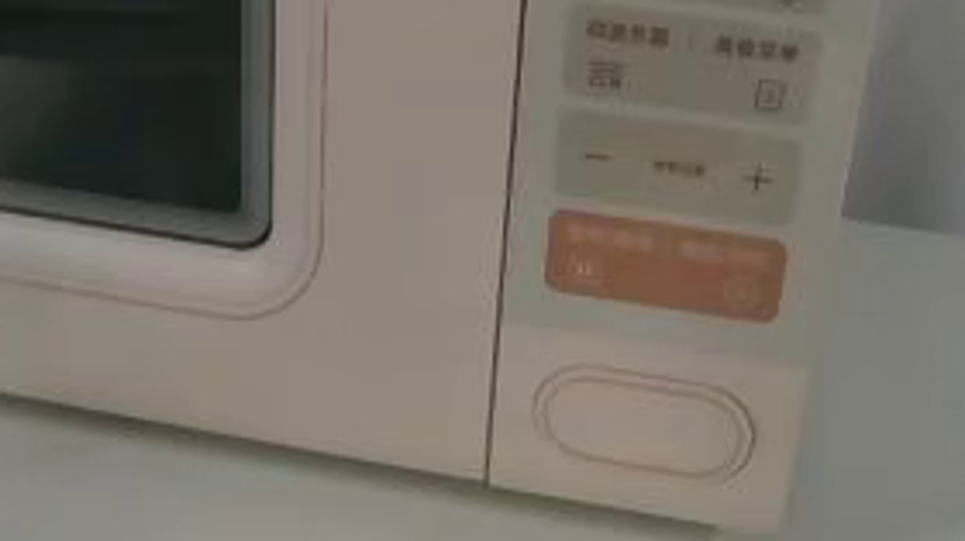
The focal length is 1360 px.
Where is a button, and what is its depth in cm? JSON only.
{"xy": [646, 425], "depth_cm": 35.5}
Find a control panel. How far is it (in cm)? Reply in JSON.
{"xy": [711, 29], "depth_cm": 31.3}
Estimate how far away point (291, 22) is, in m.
0.338
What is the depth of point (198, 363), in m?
0.378
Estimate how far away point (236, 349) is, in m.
0.374
